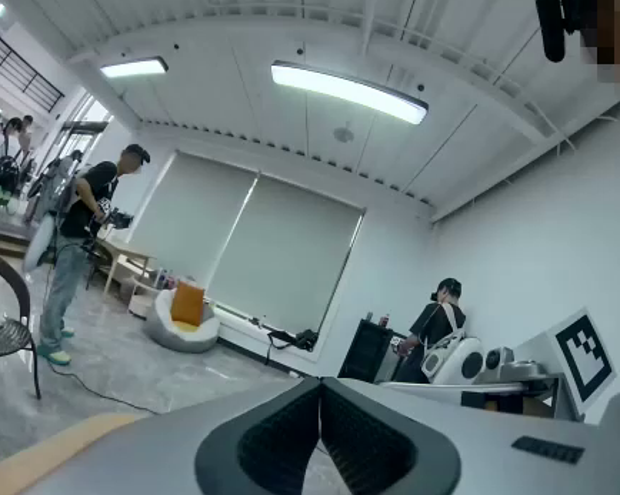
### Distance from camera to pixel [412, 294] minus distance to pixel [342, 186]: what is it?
-42 centimeters

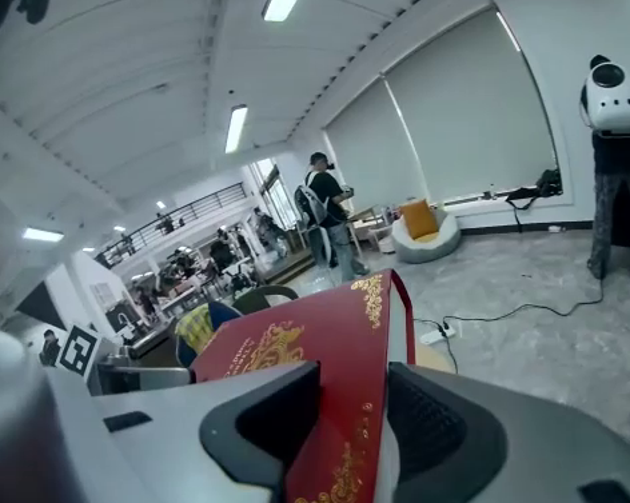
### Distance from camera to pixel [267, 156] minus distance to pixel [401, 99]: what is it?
207 centimeters

